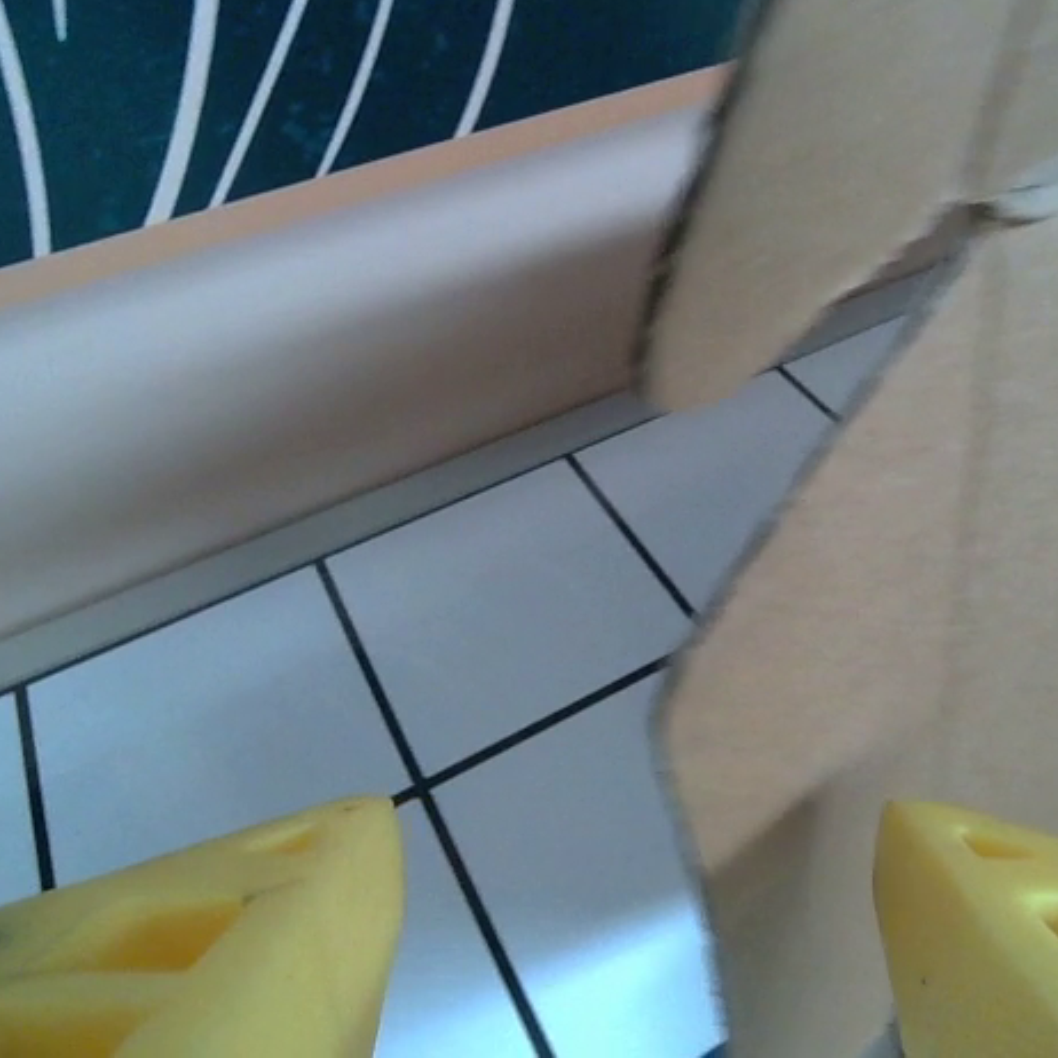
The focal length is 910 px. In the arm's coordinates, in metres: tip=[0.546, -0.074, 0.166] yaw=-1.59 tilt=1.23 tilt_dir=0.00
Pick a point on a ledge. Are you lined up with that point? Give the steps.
Ledge: at (241, 417)
Going straight down, the gripper lands: below the picture
Error right in the picture ≈ -0.140 m
Error up in the picture ≈ 0.201 m
Picture right, in the arm's axes = (cos(yaw), sin(yaw)) = (cos(-1.59), sin(-1.59)) = (-0.019, -1.000)
Picture up, in the arm's axes = (-sin(yaw), cos(yaw)) = (1.000, -0.019)
Move = error right × picture right + error up × picture up = -0.140 × (-0.019, -1.000) + 0.201 × (1.000, -0.019) = (0.204, 0.136) m
New position = tip + move = (0.546, -0.074) + (0.204, 0.136) = (0.750, 0.062) m
Length of the move = √(0.204² + 0.136²) = 0.245 m
Lined up (within 0.02 m)? 0.245 ≥ 0.02, so no
